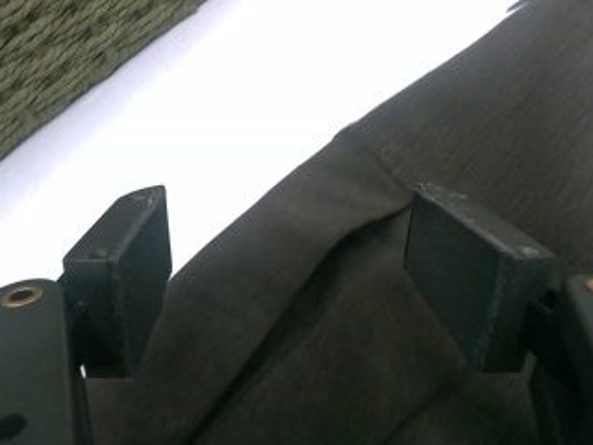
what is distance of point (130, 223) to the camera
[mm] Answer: 81 millimetres
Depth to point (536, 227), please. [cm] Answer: 13.8 centimetres
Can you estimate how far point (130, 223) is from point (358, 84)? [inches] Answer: 5.5 inches
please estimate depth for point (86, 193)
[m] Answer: 0.180 metres
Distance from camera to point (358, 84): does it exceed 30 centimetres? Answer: Nope
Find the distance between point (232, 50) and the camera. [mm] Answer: 207 millimetres
